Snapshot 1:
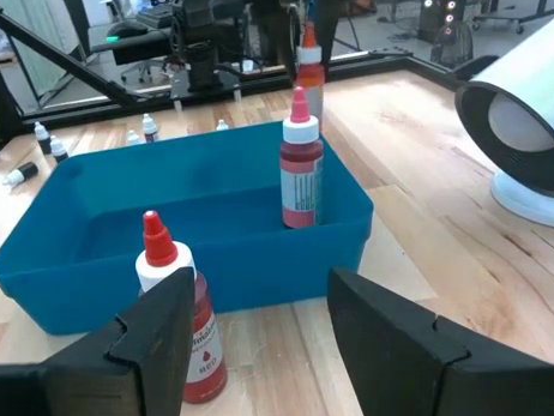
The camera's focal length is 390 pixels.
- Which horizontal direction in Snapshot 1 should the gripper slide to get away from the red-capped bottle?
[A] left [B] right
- [B]
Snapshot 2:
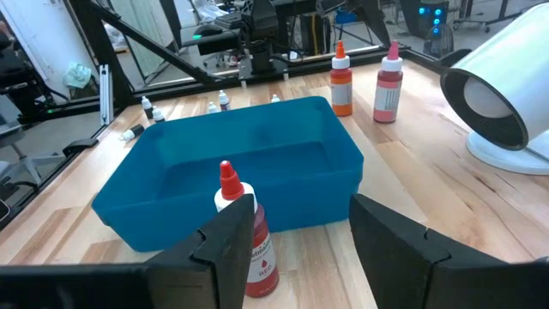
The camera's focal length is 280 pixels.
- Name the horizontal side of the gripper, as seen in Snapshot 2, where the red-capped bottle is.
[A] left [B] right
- [B]
